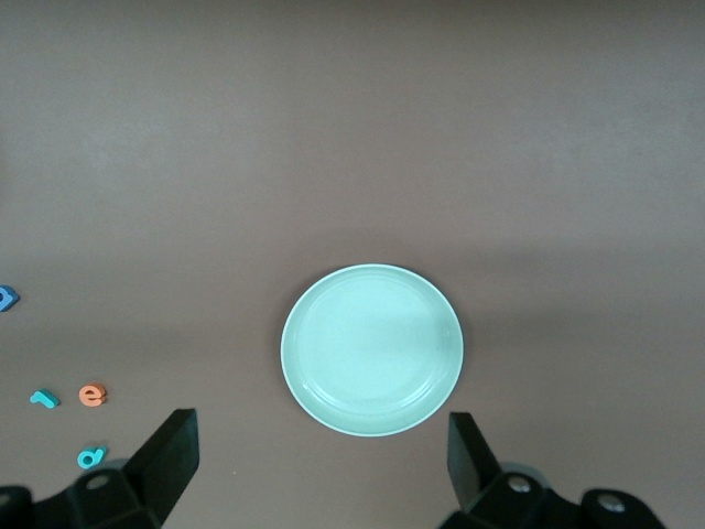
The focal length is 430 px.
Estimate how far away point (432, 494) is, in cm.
52.2
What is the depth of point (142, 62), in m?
0.426
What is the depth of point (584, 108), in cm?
44.4
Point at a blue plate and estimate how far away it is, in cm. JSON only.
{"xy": [372, 336], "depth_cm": 48.1}
